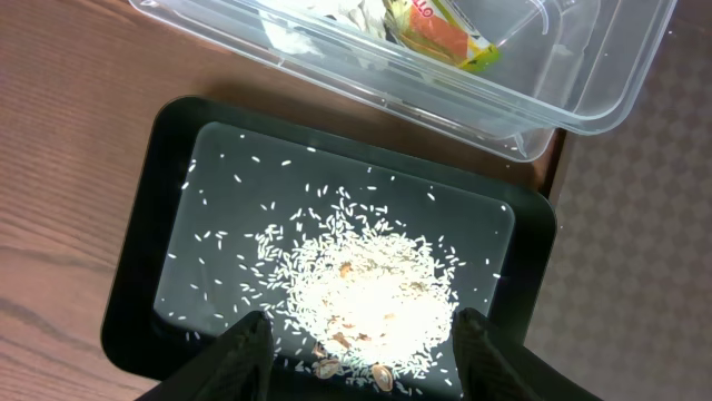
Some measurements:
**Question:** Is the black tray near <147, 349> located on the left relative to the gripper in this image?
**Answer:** Yes.

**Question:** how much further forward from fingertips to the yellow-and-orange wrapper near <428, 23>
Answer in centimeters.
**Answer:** 21 cm.

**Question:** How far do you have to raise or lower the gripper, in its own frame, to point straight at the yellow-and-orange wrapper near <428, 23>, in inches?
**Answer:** Go 3 in up.

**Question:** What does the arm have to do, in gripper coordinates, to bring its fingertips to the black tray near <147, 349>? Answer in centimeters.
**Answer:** Move the gripper 15 cm to the left, 14 cm down and 12 cm forward.

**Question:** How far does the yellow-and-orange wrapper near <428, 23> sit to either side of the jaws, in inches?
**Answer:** It's 2 in to the right.

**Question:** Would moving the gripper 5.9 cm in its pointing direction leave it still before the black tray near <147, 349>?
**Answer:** Yes.

